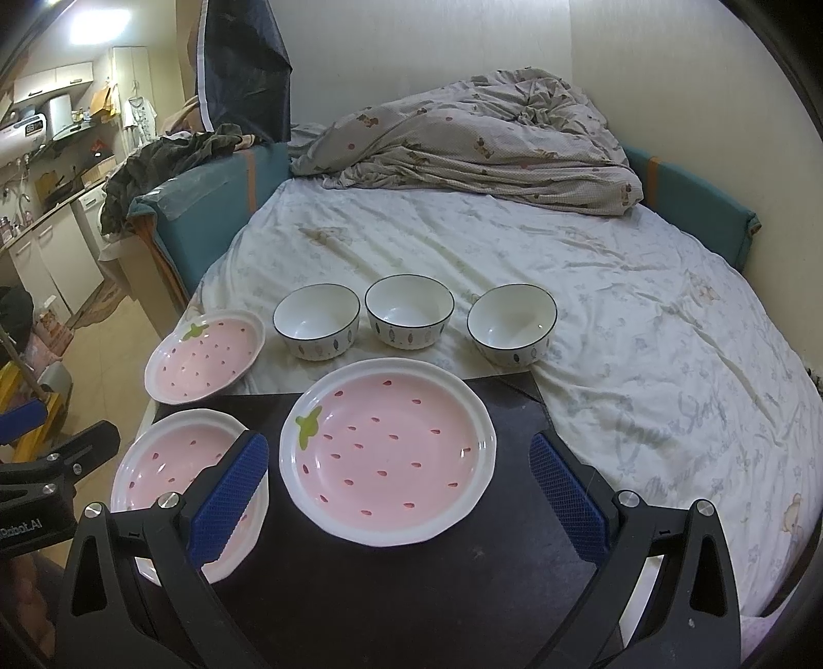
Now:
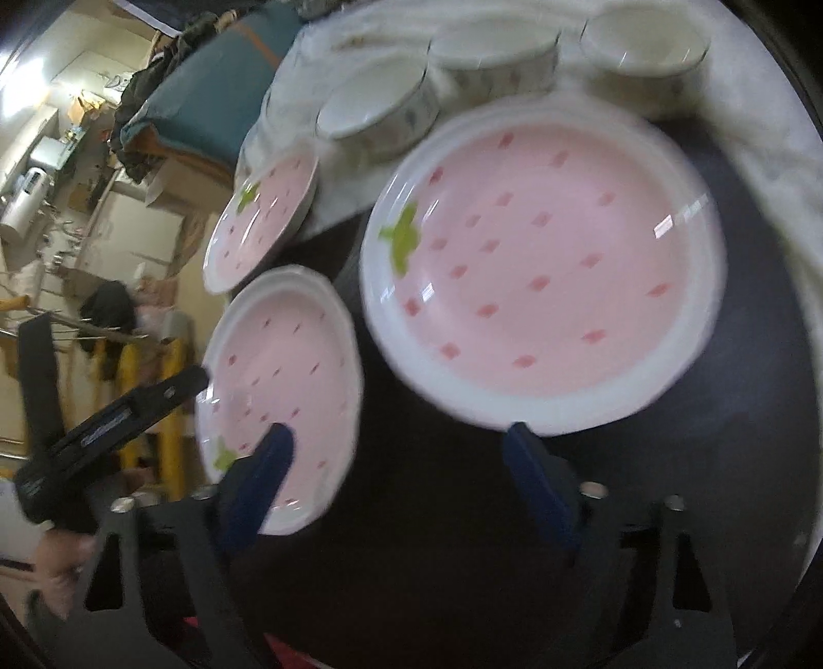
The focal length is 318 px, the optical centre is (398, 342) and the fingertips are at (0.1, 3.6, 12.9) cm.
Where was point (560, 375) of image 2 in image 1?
[384, 521]
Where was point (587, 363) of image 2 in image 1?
[401, 517]
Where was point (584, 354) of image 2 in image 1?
[400, 513]
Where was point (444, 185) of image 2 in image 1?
[342, 402]
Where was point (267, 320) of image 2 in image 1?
[194, 441]
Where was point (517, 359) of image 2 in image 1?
[361, 510]
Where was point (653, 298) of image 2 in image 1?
[450, 487]
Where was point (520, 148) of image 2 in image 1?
[394, 390]
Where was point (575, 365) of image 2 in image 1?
[394, 518]
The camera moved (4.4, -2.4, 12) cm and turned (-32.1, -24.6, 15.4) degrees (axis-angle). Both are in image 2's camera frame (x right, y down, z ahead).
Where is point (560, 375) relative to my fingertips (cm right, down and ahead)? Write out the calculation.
In image 1: (384, 521)
Lens distortion: too large to triangulate
Depth by eye: about 13.2 cm
Right of the camera: about 7.4 cm
Down from the camera: about 1.5 cm
From the fingertips = (right, down, depth) - fingertips = (7.4, 1.5, 13.2) - (0.1, 3.6, 12.9) = (7.3, -2.1, 0.3) cm
Between the fingers? no
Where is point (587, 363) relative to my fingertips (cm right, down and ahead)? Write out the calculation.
In image 1: (401, 517)
Lens distortion: too large to triangulate
Depth by eye: about 12.9 cm
Right of the camera: about 8.8 cm
Down from the camera: about 0.9 cm
From the fingertips = (right, down, depth) - fingertips = (8.8, 0.9, 12.9) - (0.1, 3.6, 12.9) = (8.7, -2.7, 0.0) cm
Between the fingers? no
